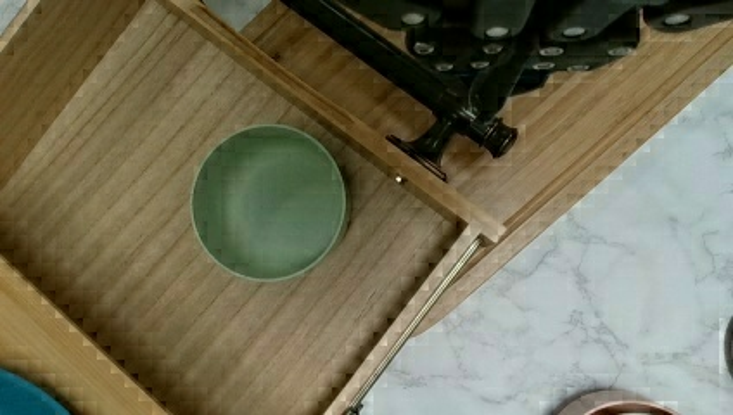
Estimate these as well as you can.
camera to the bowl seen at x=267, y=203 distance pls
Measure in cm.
41.9 cm.
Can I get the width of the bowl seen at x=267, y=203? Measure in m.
0.115 m.
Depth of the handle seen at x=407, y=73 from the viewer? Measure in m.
0.367 m.
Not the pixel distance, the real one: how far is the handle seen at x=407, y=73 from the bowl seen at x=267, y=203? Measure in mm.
149 mm.
